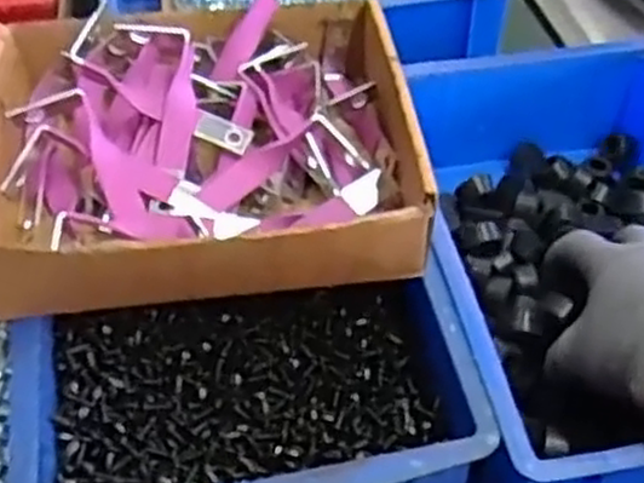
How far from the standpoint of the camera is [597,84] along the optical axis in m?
0.601

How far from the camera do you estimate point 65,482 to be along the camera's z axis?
1.288 feet

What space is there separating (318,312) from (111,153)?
0.134 meters

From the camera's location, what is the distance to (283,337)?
0.477 metres

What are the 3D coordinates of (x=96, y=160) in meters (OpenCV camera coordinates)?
(-0.112, -0.040, 0.461)

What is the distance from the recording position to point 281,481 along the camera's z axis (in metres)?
0.378

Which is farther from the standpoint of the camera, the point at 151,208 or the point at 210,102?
the point at 210,102

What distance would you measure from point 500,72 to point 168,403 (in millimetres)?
296

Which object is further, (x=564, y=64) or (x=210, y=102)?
(x=564, y=64)

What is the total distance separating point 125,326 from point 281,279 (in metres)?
0.093

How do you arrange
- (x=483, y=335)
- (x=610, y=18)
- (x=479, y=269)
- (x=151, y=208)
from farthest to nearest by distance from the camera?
(x=610, y=18)
(x=479, y=269)
(x=151, y=208)
(x=483, y=335)

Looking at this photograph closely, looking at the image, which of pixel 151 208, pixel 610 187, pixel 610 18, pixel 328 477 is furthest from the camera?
pixel 610 18

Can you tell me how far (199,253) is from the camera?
40.9 centimetres

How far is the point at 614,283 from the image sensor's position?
42.3 cm

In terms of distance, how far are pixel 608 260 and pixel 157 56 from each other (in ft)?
0.911

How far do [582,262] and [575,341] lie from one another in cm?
5.6

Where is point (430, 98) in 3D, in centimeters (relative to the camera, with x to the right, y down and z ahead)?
(7.0, -9.1, 57.2)

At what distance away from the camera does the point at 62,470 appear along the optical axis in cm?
40.5

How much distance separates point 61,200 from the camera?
0.485m

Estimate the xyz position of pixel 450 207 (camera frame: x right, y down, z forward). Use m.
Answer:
(0.081, -0.021, 0.556)

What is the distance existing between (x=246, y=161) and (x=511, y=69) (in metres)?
0.202

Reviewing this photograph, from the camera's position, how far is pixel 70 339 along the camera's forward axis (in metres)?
0.449

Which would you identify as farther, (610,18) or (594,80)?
(610,18)
